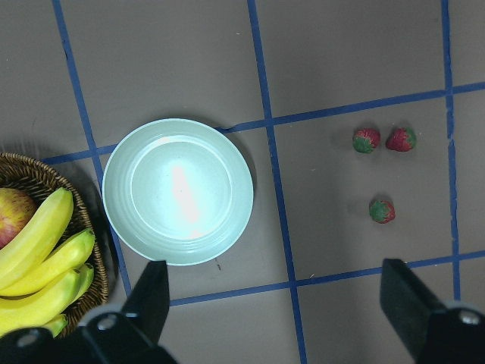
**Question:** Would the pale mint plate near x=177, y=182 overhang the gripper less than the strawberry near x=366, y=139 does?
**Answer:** No.

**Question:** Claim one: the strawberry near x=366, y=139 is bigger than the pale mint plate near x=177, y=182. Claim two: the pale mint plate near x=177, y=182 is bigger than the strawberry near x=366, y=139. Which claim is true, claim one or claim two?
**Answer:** Claim two.

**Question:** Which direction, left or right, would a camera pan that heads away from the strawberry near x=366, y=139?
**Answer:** Left.

